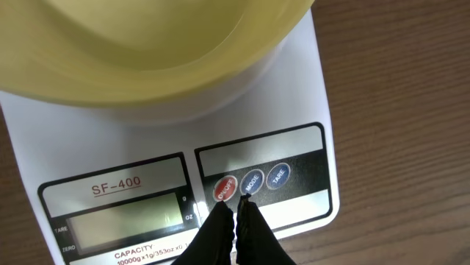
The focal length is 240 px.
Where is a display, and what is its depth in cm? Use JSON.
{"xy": [103, 227], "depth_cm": 11.5}
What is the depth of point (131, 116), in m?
0.109
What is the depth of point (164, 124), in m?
0.112
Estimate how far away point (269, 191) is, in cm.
12.6
